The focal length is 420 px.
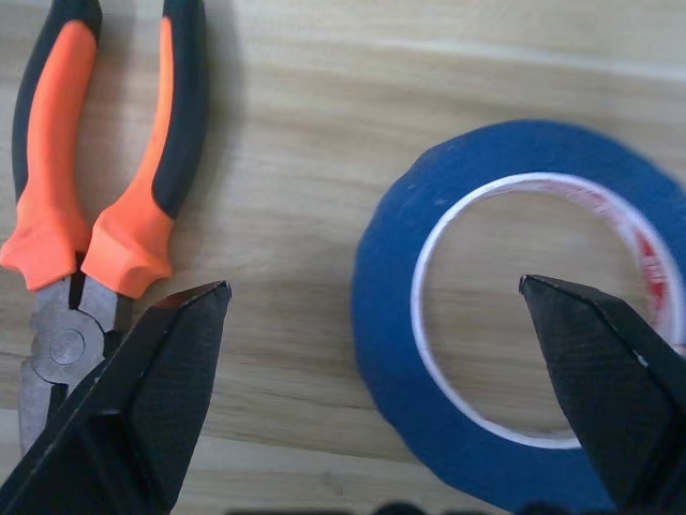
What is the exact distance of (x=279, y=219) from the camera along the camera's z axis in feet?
0.443

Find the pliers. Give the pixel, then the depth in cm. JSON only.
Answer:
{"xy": [54, 161], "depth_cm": 11.9}

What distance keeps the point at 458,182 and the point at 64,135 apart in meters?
0.119

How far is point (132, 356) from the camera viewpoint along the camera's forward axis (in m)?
0.065

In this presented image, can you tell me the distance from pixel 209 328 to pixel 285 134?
77 mm

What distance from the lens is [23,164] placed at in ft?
0.384

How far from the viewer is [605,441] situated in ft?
0.237

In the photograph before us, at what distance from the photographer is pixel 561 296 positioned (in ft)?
0.287

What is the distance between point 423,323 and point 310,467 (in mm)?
54

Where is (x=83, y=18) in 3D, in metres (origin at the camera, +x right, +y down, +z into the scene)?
(-0.079, -0.074, 0.129)

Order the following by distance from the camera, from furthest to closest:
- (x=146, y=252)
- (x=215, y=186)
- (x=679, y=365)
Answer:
1. (x=215, y=186)
2. (x=146, y=252)
3. (x=679, y=365)

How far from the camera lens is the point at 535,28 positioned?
153mm

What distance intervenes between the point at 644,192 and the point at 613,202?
1.1cm

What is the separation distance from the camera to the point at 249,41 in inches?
5.74

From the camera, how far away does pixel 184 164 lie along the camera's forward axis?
121 mm

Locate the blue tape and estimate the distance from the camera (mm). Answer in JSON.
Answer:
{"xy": [398, 323], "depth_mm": 120}

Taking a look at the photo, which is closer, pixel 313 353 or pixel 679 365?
pixel 679 365

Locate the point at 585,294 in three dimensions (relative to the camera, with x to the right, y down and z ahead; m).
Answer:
(0.049, 0.007, 0.082)

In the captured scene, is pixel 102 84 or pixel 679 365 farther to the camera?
pixel 102 84
